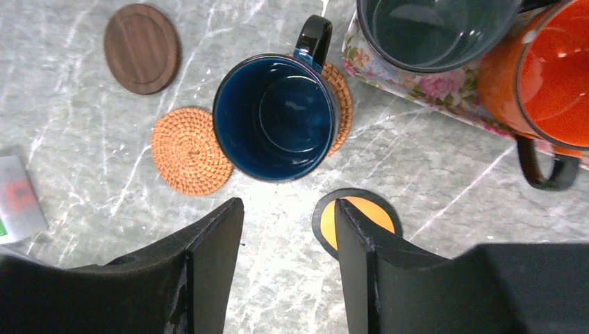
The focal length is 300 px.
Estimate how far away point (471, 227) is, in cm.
28.4
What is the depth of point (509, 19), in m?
0.166
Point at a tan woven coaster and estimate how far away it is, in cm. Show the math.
Position in the image: (193, 165)
Opposite edges: (170, 111), (205, 194)
Size in pixels = sqrt((205 - 170)^2 + (194 - 111)^2) = 90 px
True size ≈ 9.7 cm
Depth = focal length * true size / size in pixels = 300 * 9.7 / 90 = 32.3 cm
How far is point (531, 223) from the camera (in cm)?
27.1
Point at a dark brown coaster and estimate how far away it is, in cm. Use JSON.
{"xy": [142, 44], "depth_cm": 31.2}
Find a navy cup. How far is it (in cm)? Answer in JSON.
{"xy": [275, 106], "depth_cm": 27.7}
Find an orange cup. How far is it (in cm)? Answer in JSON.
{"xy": [534, 67], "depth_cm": 23.7}
